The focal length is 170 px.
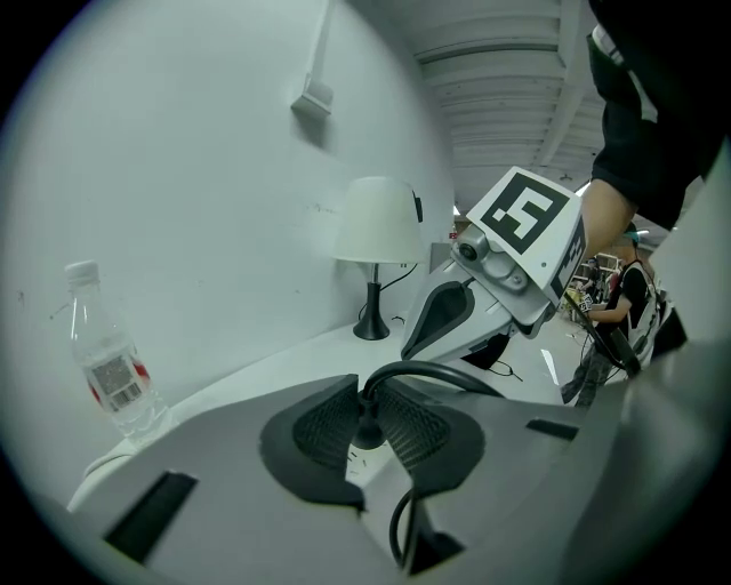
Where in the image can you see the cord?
(394, 529)

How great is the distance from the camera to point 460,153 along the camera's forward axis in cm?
209.7

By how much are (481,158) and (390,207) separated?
3.26 metres

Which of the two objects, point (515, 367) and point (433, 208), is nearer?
point (515, 367)

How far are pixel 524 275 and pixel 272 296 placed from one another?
36.7 cm

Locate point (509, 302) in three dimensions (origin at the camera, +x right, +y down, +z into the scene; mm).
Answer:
(104, 8, 104)

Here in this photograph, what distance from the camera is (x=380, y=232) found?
30.1 centimetres

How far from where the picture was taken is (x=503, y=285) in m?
0.11

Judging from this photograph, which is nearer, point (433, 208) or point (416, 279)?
point (416, 279)

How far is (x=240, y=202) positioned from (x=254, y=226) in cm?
4.8

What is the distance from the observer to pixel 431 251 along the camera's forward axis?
1.15m

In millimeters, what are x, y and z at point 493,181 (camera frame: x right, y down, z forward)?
(2638, -2305, 2724)

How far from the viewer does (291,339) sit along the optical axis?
358mm

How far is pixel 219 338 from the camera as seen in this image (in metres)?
0.23

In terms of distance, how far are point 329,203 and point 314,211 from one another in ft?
0.17

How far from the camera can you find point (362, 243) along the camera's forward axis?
0.31m

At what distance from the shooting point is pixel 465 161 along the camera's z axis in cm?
229.0

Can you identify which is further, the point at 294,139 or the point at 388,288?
the point at 388,288
